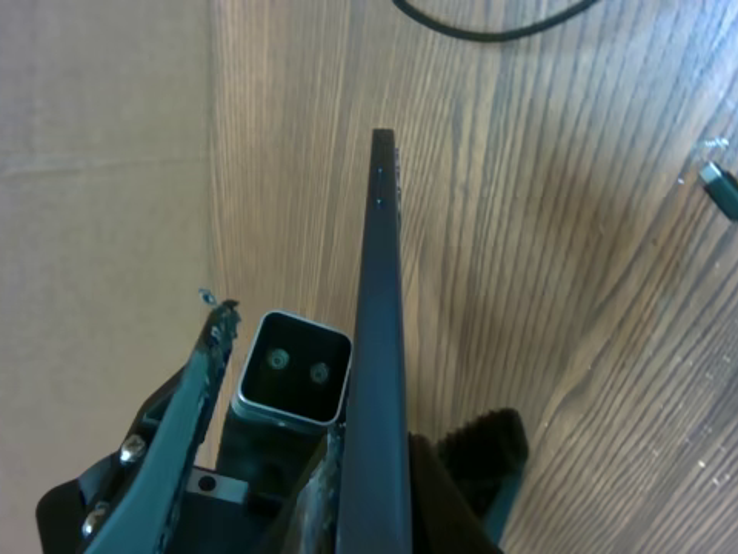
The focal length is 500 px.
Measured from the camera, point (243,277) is 20.4 inches away.
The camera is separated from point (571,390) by 12.0 inches.
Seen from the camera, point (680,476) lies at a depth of 10.8 inches.
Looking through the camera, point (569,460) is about 12.6 inches away.
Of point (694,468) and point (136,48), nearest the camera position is point (694,468).
